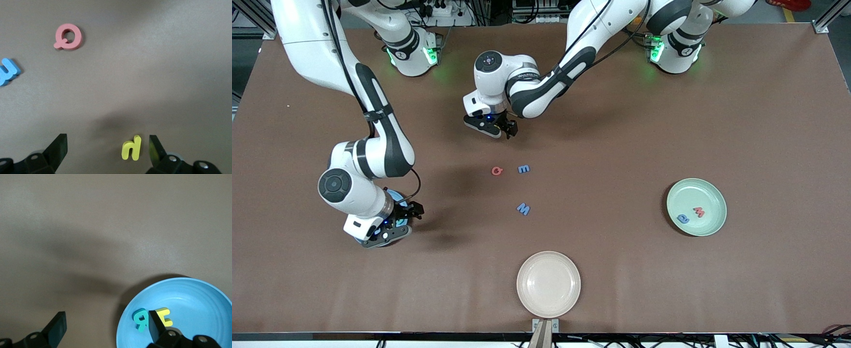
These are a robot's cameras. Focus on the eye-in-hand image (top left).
Along the camera's viewing axis, the tiny yellow hooked letter near 136,148 is 18.7 cm out.
The 3D distance between the surface at 115,155 and the tiny yellow hooked letter near 136,148 comes to 3.2 cm.
As the crow flies, the surface at 108,85 to the surface at 21,10 is 14.8 cm.
As far as I can tell, the surface at 108,85 is 19.0 cm from the camera.
The estimated depth of the surface at 21,10 from the camera is 18.0 cm.
